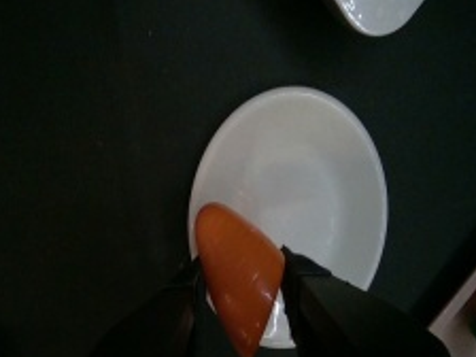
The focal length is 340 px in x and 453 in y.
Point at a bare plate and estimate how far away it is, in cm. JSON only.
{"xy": [338, 173], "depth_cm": 17.4}
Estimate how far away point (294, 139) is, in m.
0.170
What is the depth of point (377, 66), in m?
0.176
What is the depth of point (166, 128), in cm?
17.1
